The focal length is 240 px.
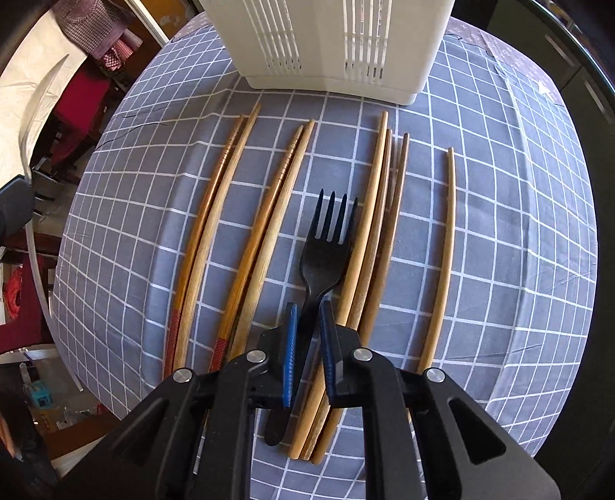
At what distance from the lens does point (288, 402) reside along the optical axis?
0.067 meters

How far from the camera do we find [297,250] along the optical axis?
13.7cm

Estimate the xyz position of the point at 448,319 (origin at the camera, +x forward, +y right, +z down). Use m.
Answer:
(0.120, 0.086, 0.040)

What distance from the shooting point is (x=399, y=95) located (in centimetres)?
12.8

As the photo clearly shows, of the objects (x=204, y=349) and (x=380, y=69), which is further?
(x=204, y=349)

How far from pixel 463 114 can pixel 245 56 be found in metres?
0.169

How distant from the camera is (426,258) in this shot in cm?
12.6

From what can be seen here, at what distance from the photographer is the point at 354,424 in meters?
0.119

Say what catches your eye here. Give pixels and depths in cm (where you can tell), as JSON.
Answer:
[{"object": "black plastic fork", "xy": [327, 246], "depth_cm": 13.3}, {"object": "holder", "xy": [331, 42]}, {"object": "lone chopstick", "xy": [446, 262], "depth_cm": 12.0}]

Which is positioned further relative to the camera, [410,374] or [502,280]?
[502,280]

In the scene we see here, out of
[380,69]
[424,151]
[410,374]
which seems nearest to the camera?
[410,374]

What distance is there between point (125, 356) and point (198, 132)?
7.83 inches

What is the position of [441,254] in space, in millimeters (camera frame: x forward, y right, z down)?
(125, 81, 1)

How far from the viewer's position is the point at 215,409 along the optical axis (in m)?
0.053

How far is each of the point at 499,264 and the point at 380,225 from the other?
9.0 cm

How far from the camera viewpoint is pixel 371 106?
142mm

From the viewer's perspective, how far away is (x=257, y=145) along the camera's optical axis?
0.149 meters

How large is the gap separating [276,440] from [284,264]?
0.119 m
